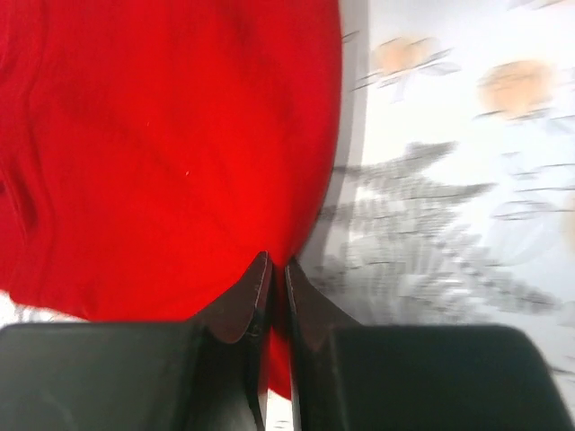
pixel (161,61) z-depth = 7.3 inches
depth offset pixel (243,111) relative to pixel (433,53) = 1.6 inches
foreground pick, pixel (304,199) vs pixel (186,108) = Pixel (304,199)
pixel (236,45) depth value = 6.5 inches
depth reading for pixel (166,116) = 7.4 inches
